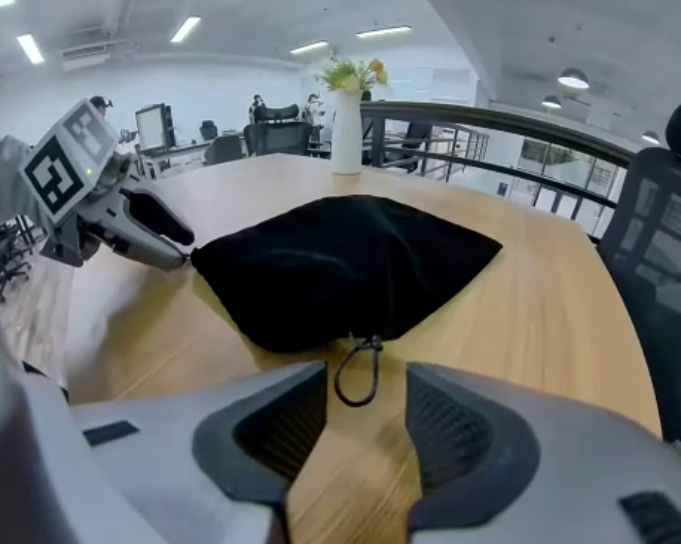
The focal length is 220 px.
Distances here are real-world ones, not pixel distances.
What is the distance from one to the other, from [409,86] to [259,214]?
5268 millimetres

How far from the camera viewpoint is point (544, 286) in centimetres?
20.6

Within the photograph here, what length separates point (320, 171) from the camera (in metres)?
0.64

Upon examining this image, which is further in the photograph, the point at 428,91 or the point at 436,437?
the point at 428,91

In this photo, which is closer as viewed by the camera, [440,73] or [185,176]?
[185,176]

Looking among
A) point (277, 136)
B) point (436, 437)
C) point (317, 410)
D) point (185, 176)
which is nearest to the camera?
point (436, 437)

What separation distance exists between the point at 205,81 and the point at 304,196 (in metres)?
6.03

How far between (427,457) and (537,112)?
22.265 ft

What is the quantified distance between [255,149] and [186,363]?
5.787 feet

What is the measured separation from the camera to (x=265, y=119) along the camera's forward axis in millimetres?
1480

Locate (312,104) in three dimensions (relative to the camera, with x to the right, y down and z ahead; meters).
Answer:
(-0.713, -3.781, 4.333)

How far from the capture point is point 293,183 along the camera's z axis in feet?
1.74

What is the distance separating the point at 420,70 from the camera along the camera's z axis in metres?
3.37

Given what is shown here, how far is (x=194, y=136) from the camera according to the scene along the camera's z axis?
416.6 centimetres

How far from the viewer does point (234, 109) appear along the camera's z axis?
4416 millimetres

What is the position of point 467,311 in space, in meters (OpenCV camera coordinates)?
(0.115, 0.038, 0.185)

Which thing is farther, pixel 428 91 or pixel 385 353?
pixel 428 91

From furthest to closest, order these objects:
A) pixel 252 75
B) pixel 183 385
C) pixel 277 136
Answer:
pixel 252 75 → pixel 277 136 → pixel 183 385

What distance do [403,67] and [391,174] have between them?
5006 mm

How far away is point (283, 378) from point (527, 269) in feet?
1.00

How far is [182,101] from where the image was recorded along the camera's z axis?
11.881ft

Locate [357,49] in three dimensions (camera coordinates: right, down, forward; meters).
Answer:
(0.244, -4.847, 3.577)

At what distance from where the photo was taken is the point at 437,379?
0.08 metres
